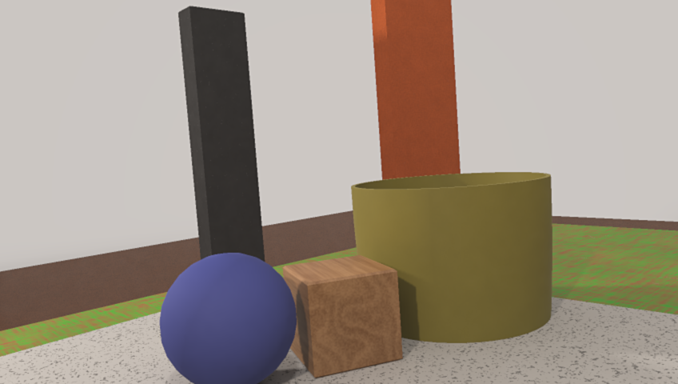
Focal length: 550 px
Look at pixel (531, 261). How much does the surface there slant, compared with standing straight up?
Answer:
about 2 deg
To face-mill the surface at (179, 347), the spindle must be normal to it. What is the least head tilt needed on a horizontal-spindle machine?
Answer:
about 2 deg
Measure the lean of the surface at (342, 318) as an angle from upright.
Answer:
about 0 deg
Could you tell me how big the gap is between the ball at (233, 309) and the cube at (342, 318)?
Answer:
about 4 mm
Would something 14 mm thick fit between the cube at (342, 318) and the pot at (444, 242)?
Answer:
no
